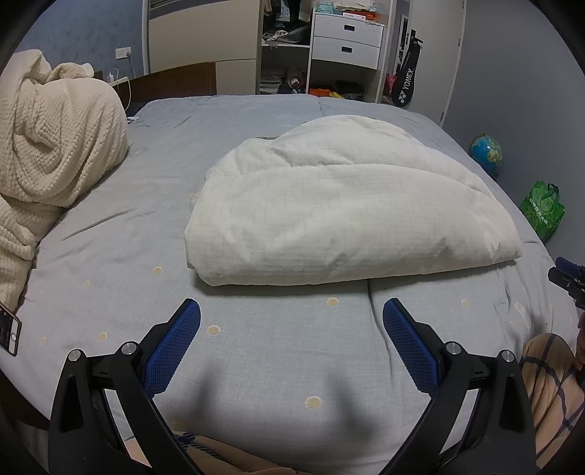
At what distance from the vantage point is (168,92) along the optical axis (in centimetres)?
90.1

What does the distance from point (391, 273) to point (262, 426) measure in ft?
0.629

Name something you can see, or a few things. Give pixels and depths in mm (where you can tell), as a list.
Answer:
- white quilted comforter (339, 204): 212 mm
- grey bed (256, 347): 185 mm
- phone (7, 332)
- cream knitted blanket (55, 154)

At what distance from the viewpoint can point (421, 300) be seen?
21.4cm

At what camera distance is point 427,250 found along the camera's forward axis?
0.211 meters

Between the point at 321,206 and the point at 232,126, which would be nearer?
the point at 321,206

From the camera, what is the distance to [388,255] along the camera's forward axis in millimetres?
204

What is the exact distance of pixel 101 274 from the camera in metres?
0.225

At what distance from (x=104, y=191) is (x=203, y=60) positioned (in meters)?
1.401

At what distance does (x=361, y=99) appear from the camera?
1619 mm

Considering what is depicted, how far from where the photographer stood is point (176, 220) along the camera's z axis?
0.999 feet

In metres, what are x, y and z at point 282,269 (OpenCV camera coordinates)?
(-0.008, 0.026, 0.195)

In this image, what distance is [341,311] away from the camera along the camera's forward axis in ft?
0.701

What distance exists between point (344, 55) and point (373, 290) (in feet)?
5.491

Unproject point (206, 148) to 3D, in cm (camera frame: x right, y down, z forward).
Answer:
(-21.0, -22.5, 49.1)

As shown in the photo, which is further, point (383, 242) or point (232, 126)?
point (232, 126)

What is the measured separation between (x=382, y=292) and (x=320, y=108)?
31.52 inches

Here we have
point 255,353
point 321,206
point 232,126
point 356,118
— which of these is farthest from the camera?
point 232,126
